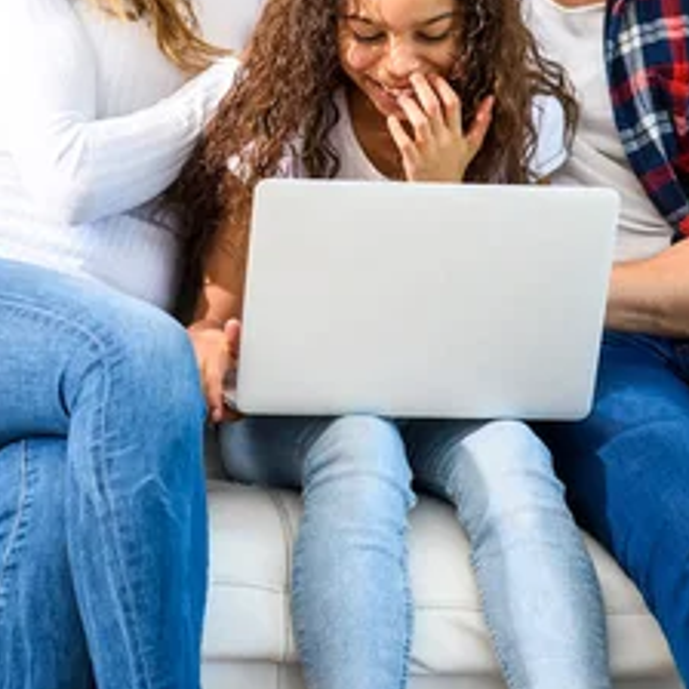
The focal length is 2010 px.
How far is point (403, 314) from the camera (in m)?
1.78
